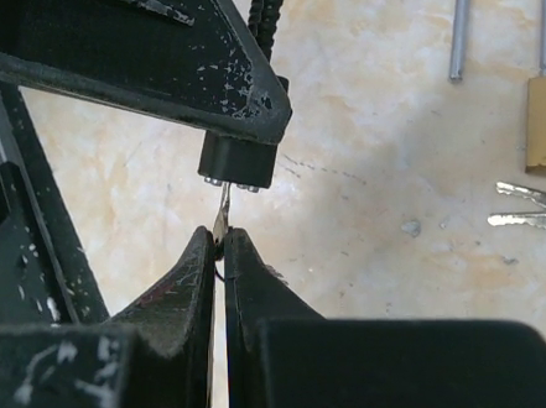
Which one is less deep in the scene, the spot at (307, 8) or the spot at (520, 184)?
spot at (520, 184)
Estimate the distance from the camera to the spot at (482, 17). Use inches. A rough figure will do. Just the number.
10
what is distance of the spot at (20, 47) to the camera
Use inches. A rough figure will do. Just the number.
4
Estimate the camera's range to the spot at (421, 162). Use inches. A rough figure will do. Just the number.
10
I want to know how far the spot at (490, 166) is from the camera. Use inches. A rough figure will do. Just the number.
9
In this picture, how far from the camera is the spot at (453, 197)? Use inches. A rough figure will do. Just the number.
9
What is the true 3D distance from the spot at (421, 162) to the spot at (482, 17)? Use inches. A rough figure will do. Just the number.
3
